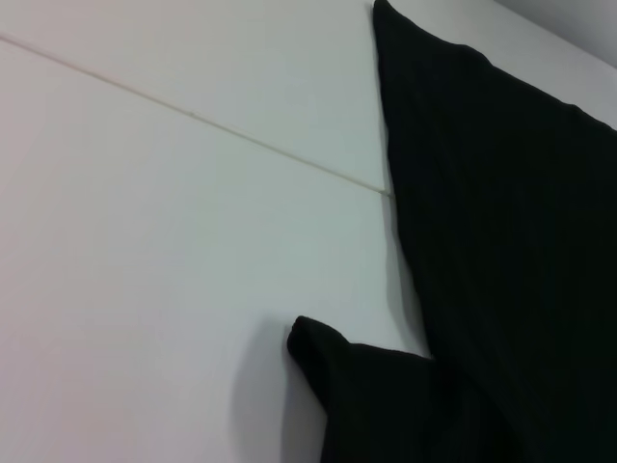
If I'm looking through this camera, how far away is the point at <294, 79> in millimeters?
401
Guess how far the point at <27, 77> is from the lens. In millimeters, please.
281
Give an estimate of the distance between the point at <27, 77> and the point at <207, 158>. In millimeters, please.
91
